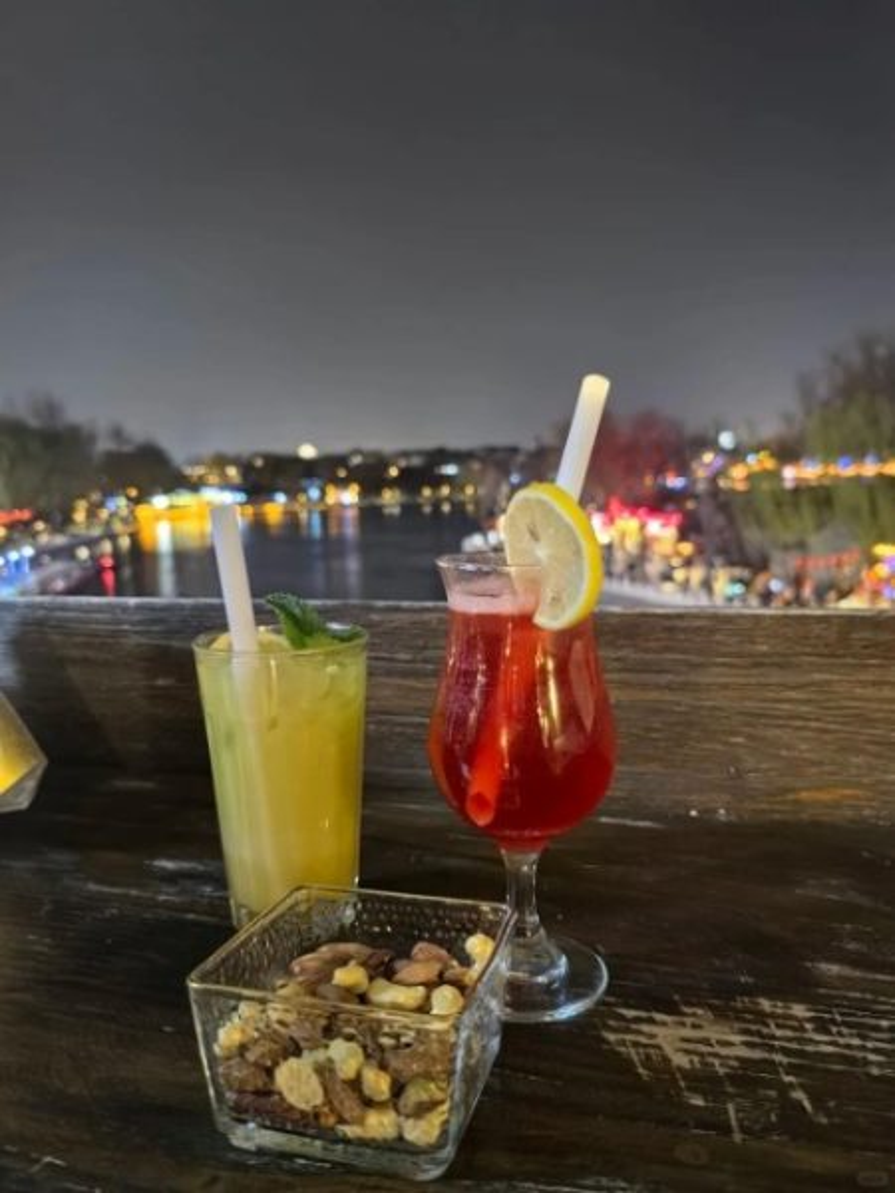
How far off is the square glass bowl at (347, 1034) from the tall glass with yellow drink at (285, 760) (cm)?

19.7 centimeters

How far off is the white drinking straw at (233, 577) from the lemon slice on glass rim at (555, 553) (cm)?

15.5 centimeters

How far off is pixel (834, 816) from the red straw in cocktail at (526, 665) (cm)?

27.3 centimeters

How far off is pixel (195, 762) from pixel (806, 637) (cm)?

37.2 centimeters

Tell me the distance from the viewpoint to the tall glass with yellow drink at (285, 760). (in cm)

73.8 centimeters

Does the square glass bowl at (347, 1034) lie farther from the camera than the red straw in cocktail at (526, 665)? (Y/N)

N

